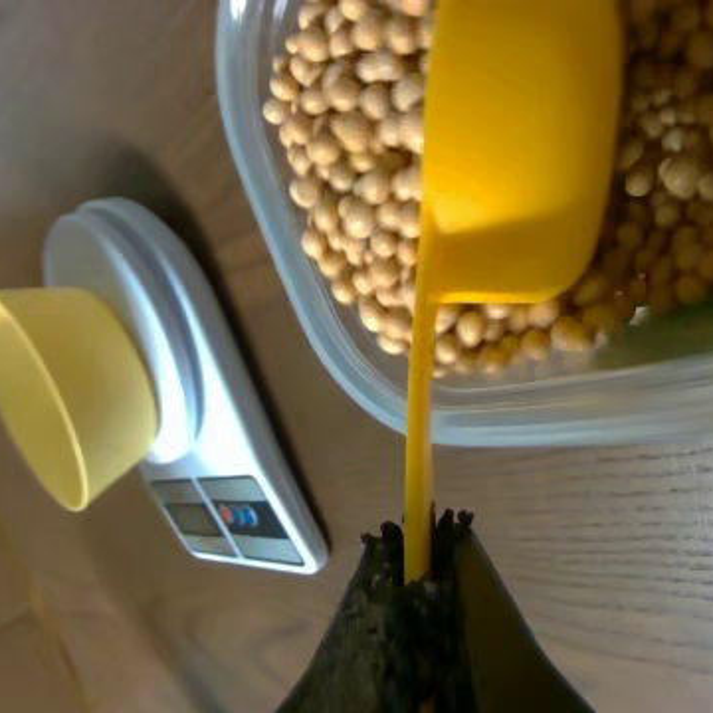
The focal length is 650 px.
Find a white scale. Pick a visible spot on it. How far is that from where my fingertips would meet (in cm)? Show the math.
Where the fingertips would meet: pixel (400, 589), depth ≈ 9.5 cm
White scale: pixel (216, 472), depth ≈ 34.3 cm
Forward = object depth - fingertip depth = 34.3 - 9.5 = 24.8 cm
Right of the fingertips ≈ -9.8 cm
Down from the fingertips ≈ 2.9 cm
Straight-line distance = √(forward² + right² + down²) = √(24.8² + (-9.8)² + 2.9²) = 26.8 cm
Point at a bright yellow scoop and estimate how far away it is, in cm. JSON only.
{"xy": [523, 90], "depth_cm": 10.4}
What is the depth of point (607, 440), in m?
0.12
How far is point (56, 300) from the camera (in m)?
0.31
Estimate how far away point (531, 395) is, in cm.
12.7
